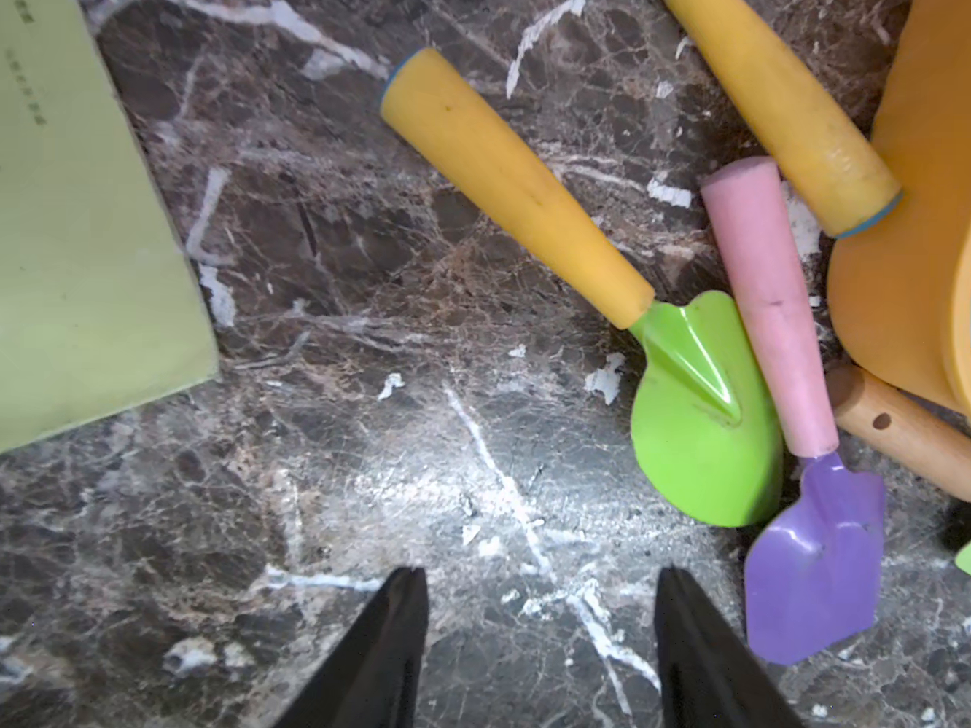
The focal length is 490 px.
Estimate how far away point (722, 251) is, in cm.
17.5
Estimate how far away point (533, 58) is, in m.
0.17
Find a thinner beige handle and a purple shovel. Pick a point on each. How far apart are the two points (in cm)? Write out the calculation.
Thinner beige handle: at (874, 411), depth ≈ 18.8 cm
Purple shovel: at (816, 557), depth ≈ 18.6 cm
Difference across the image ≈ 5.7 cm
Depth difference = 18.8 - 18.6 = 0.2 cm
Total distance = √(difference across the image² + depth difference²) = √(5.7² + 0.2²) = 5.7 cm
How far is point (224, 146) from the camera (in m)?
0.15
